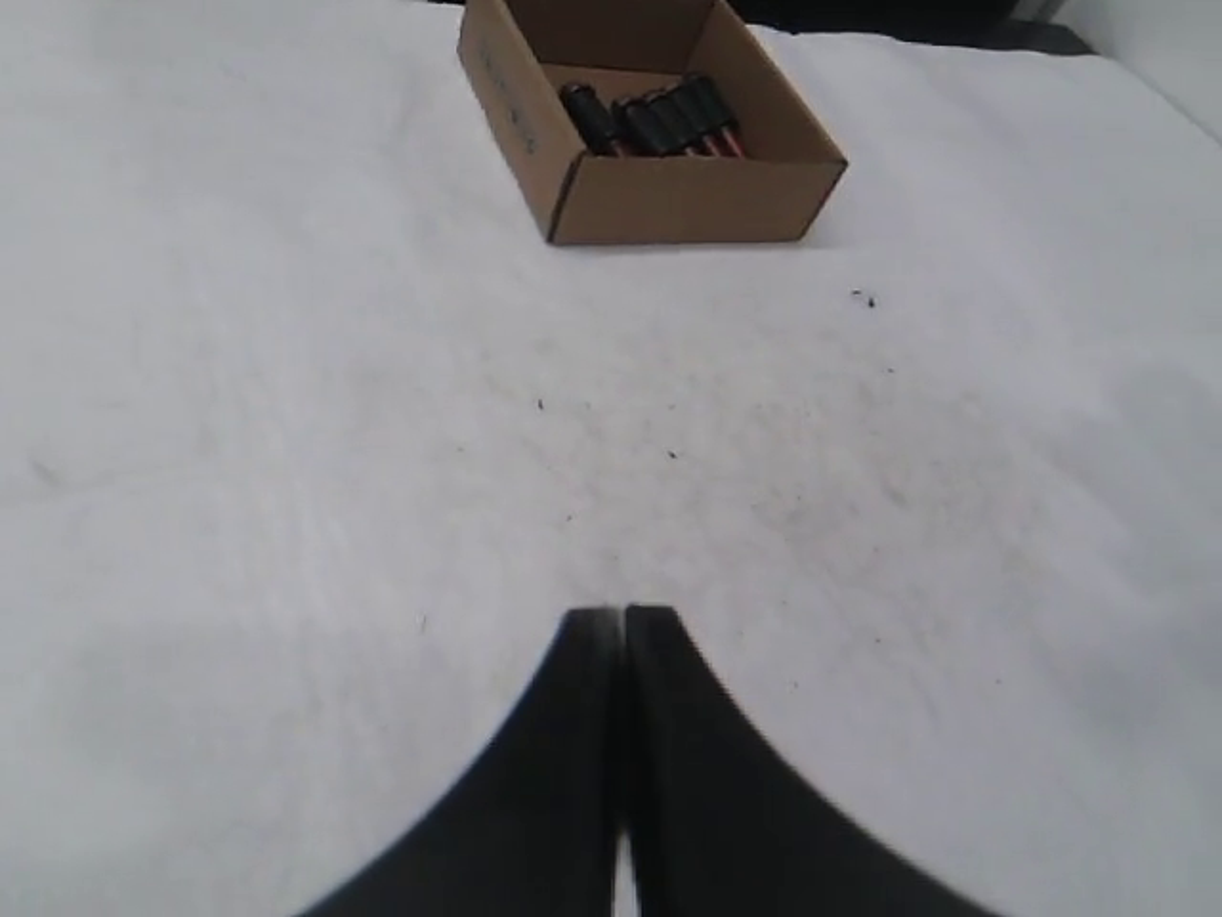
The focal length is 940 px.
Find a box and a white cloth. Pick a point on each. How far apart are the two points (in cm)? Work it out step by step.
Box: at (524, 48), depth ≈ 43.0 cm
White cloth: at (337, 430), depth ≈ 32.9 cm
Offset across the image ≈ 18.1 cm
Depth offset = 43.0 - 32.9 = 10.1 cm
Distance = sqrt(offset across the image^2 + depth offset^2) = sqrt(18.1^2 + 10.1^2) = 20.7 cm
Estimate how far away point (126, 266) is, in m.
0.350
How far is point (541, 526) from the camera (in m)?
0.331
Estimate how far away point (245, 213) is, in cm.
38.7
